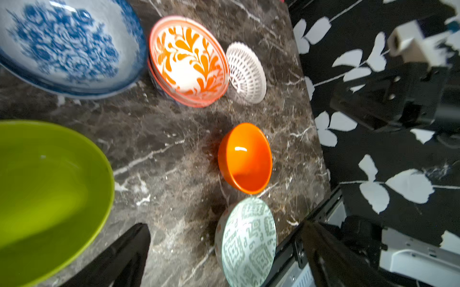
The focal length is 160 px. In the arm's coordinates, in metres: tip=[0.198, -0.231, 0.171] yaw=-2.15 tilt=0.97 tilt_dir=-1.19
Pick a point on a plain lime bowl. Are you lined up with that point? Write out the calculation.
Plain lime bowl: at (56, 173)
Going straight down, the gripper lands at: (148, 206)
Error right in the image ~ -0.092 m
Error up in the image ~ 0.035 m
Image right, in the arm's axes = (cos(yaw), sin(yaw)) = (cos(-2.15), sin(-2.15)) = (-0.547, -0.837)
Image up, in the arm's axes = (-sin(yaw), cos(yaw)) = (0.837, -0.547)
Move = error right * image right + error up * image up = -0.092 * (-0.547, -0.837) + 0.035 * (0.837, -0.547) = (0.080, 0.058) m
Goal = tip + move = (0.198, -0.231) + (0.080, 0.058) = (0.278, -0.173) m
Distance to move = sqrt(0.080**2 + 0.058**2) = 0.099 m
Lined up (within 0.02 m)? 0.099 >= 0.02, so no
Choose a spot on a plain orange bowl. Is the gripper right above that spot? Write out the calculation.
Plain orange bowl: at (245, 151)
Going straight down, the gripper lands at: (148, 206)
Error right in the image ~ 0.162 m
Error up in the image ~ 0.087 m
Image right, in the arm's axes = (cos(yaw), sin(yaw)) = (cos(-2.15), sin(-2.15)) = (-0.547, -0.837)
Image up, in the arm's axes = (-sin(yaw), cos(yaw)) = (0.837, -0.547)
Move = error right * image right + error up * image up = 0.162 * (-0.547, -0.837) + 0.087 * (0.837, -0.547) = (-0.016, -0.183) m
Goal = tip + move = (0.198, -0.231) + (-0.016, -0.183) = (0.182, -0.414) m
Distance to move = sqrt((-0.016)**2 + (-0.183)**2) = 0.184 m
Lined up (within 0.02 m)? 0.184 >= 0.02, so no
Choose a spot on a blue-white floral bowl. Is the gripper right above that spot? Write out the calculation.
Blue-white floral bowl: at (74, 47)
Going straight down, the gripper lands at: (148, 206)
Error right in the image ~ -0.101 m
Error up in the image ~ 0.158 m
Image right, in the arm's axes = (cos(yaw), sin(yaw)) = (cos(-2.15), sin(-2.15)) = (-0.547, -0.837)
Image up, in the arm's axes = (-sin(yaw), cos(yaw)) = (0.837, -0.547)
Move = error right * image right + error up * image up = -0.101 * (-0.547, -0.837) + 0.158 * (0.837, -0.547) = (0.187, -0.002) m
Goal = tip + move = (0.198, -0.231) + (0.187, -0.002) = (0.385, -0.233) m
Distance to move = sqrt(0.187**2 + (-0.002)**2) = 0.187 m
Lined up (within 0.02 m)? 0.187 >= 0.02, so no
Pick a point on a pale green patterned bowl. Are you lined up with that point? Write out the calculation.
Pale green patterned bowl: at (245, 246)
Going straight down, the gripper lands at: (148, 206)
Error right in the image ~ 0.163 m
Error up in the image ~ -0.070 m
Image right, in the arm's axes = (cos(yaw), sin(yaw)) = (cos(-2.15), sin(-2.15)) = (-0.547, -0.837)
Image up, in the arm's axes = (-sin(yaw), cos(yaw)) = (0.837, -0.547)
Move = error right * image right + error up * image up = 0.163 * (-0.547, -0.837) + (-0.070) * (0.837, -0.547) = (-0.148, -0.098) m
Goal = tip + move = (0.198, -0.231) + (-0.148, -0.098) = (0.050, -0.329) m
Distance to move = sqrt((-0.148)**2 + (-0.098)**2) = 0.178 m
Lined up (within 0.02 m)? 0.178 >= 0.02, so no
